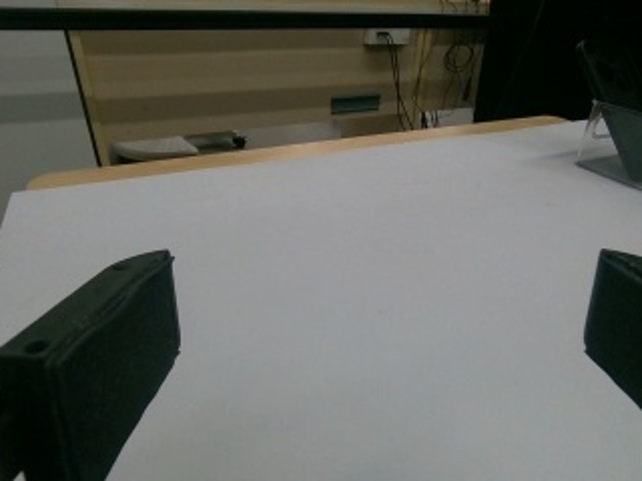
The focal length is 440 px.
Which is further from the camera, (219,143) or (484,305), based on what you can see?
(219,143)

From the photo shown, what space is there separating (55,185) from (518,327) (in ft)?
1.481

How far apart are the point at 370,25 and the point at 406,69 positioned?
507 millimetres

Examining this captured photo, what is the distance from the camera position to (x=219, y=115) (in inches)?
58.31

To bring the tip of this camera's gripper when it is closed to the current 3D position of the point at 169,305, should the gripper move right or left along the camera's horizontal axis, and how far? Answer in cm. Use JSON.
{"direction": "left", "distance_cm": 4.4}

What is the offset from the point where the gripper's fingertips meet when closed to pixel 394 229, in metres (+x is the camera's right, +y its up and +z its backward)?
(0.047, 0.016, -0.241)

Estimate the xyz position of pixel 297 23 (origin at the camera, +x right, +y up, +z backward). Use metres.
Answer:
(-0.059, 0.558, -1.113)

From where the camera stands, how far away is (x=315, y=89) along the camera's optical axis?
61.69 inches

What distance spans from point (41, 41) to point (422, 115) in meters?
1.321

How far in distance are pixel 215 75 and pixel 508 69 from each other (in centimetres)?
99.2

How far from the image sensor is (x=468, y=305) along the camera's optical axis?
10.70 inches

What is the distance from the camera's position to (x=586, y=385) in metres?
0.218

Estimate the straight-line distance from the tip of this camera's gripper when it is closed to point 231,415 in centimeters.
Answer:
12.5

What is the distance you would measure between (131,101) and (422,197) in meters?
1.221

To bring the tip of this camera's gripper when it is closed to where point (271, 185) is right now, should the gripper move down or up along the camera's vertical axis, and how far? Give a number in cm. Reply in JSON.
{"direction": "up", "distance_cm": 6.1}

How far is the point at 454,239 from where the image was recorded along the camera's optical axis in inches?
13.43

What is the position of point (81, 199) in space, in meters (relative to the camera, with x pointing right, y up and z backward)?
(-0.209, 0.036, -0.384)

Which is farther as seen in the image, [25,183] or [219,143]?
[219,143]

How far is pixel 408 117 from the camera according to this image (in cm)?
177.4

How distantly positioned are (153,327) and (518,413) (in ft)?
0.607

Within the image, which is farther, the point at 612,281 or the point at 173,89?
the point at 173,89

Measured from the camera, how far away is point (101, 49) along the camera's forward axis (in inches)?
48.98

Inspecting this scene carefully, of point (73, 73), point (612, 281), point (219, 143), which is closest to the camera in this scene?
point (612, 281)

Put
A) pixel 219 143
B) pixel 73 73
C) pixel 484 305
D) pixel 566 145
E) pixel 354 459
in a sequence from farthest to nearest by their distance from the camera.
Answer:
pixel 219 143
pixel 73 73
pixel 566 145
pixel 484 305
pixel 354 459

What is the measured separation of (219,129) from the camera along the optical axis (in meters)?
1.507

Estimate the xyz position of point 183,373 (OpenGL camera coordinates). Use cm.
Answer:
(-6.9, -6.7, -22.1)

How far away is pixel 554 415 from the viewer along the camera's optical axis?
20.2 centimetres
